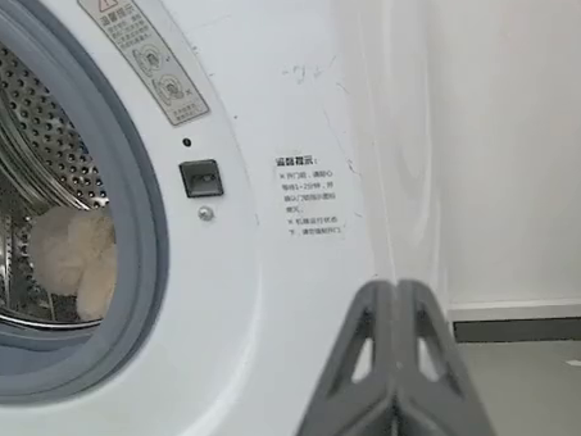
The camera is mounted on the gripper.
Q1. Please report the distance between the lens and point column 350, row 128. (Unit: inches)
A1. Approximately 12.9 in.

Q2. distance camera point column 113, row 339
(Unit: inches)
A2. Close to 17.9 in.

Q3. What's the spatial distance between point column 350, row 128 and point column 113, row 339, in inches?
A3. The distance is about 9.4 in.

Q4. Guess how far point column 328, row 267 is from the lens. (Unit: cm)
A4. Somewhere near 36.4 cm.

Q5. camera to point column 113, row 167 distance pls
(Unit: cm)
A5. Maybe 39.4 cm.

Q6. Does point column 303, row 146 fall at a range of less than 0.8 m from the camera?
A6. yes

